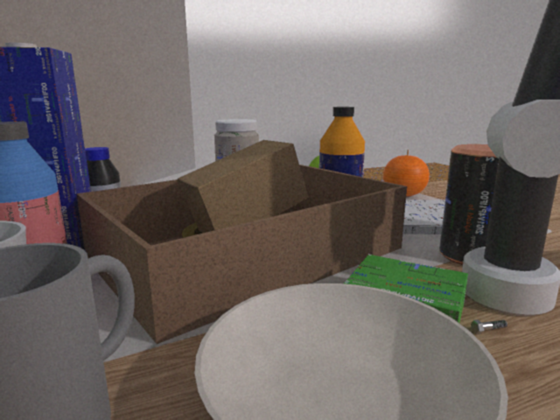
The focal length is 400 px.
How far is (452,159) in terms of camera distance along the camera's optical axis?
414 millimetres

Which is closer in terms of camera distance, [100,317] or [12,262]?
[12,262]

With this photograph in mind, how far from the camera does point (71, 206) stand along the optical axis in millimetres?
414

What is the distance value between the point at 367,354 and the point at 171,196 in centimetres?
30.7

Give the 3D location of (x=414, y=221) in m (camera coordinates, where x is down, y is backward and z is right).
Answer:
(0.016, -0.527, 0.178)

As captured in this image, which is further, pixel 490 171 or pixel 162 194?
pixel 162 194

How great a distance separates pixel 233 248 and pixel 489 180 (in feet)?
0.849

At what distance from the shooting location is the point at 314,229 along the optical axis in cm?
37.1

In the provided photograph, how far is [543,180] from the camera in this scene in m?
0.309

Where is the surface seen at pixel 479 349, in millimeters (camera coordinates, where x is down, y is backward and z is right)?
(81, -232, 117)

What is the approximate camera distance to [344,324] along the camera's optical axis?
29.6 cm

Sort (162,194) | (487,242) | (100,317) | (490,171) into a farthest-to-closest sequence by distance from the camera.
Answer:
(162,194) > (490,171) > (487,242) > (100,317)

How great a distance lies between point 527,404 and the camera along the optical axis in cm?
23.6

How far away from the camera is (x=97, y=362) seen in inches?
8.20

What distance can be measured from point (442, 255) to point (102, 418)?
36.9 centimetres

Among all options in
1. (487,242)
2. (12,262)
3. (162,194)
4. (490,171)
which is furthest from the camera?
(162,194)

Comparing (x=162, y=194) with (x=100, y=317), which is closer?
(x=100, y=317)

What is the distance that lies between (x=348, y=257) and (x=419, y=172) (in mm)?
319

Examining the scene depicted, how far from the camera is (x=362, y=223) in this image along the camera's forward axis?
0.414 meters

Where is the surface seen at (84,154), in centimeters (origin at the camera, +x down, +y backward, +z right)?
(-6.3, -45.3, -22.2)

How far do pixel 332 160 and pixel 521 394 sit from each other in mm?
369

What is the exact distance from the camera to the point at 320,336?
290mm

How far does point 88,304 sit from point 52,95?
271 mm
